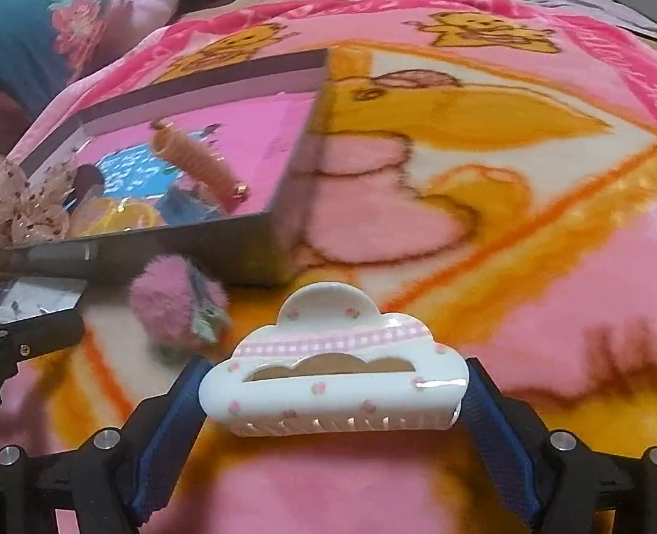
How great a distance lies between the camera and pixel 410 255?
6.57 inches

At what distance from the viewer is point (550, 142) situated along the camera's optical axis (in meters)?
0.21

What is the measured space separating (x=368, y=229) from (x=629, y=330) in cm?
13.1

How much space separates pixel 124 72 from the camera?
0.52 meters

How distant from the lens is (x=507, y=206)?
17.6cm

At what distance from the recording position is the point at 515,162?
0.20m

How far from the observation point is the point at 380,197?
7.81 inches

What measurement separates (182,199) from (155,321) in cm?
6.4

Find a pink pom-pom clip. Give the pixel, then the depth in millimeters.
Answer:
[179, 304], 129 millimeters

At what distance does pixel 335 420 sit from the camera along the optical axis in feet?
0.32

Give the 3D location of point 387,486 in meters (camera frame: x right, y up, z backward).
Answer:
(0.018, -0.067, -0.101)

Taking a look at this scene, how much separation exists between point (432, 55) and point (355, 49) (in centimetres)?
9.2

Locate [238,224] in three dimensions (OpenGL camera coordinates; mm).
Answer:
(-34, 16, -139)

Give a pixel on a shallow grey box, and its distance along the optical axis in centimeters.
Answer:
[240, 243], 14.6 centimeters

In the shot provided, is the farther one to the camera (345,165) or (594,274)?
(345,165)

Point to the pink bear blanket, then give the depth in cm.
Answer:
[523, 292], 14.1 cm

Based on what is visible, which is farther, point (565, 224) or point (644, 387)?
point (565, 224)

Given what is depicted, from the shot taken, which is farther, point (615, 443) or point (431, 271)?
point (431, 271)

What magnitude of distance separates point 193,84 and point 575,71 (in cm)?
38.7

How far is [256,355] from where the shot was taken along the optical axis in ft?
0.35
